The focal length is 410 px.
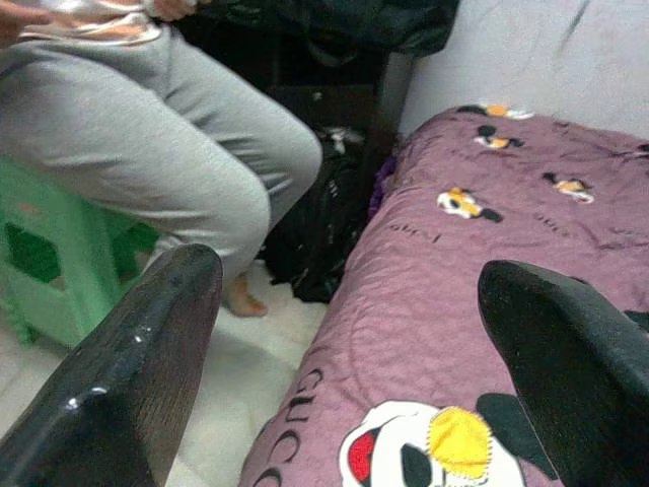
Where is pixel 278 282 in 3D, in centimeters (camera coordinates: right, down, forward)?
(-14.3, 12.1, 123.4)

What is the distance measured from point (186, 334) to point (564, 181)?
114.0cm

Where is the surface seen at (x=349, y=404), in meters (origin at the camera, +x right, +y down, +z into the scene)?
(0.026, 0.181, 0.461)

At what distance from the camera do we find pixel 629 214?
0.940 metres

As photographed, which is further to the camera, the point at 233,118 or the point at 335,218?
the point at 335,218

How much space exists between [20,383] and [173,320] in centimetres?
111.4

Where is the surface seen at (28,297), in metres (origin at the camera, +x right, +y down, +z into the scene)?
(-0.630, 0.118, 0.876)

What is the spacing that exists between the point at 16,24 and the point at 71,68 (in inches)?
4.51

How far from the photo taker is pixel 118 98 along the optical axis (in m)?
0.559

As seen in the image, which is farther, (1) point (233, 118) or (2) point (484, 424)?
(1) point (233, 118)

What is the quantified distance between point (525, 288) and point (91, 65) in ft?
2.164

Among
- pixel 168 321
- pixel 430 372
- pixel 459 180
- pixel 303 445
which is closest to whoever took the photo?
pixel 168 321

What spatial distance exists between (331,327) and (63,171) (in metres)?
0.424

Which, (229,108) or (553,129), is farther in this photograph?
(553,129)

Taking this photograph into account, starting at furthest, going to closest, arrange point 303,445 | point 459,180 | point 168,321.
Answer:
point 459,180 → point 303,445 → point 168,321

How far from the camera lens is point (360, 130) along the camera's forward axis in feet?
3.680

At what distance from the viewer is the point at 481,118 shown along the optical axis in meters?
1.230

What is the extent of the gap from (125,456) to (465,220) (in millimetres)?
837

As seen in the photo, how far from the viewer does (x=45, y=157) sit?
1.800 feet

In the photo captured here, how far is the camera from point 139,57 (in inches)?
25.12

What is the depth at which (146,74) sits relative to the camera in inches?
25.75

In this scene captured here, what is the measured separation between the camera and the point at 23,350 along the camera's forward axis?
38.79 inches

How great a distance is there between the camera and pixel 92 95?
0.545 m
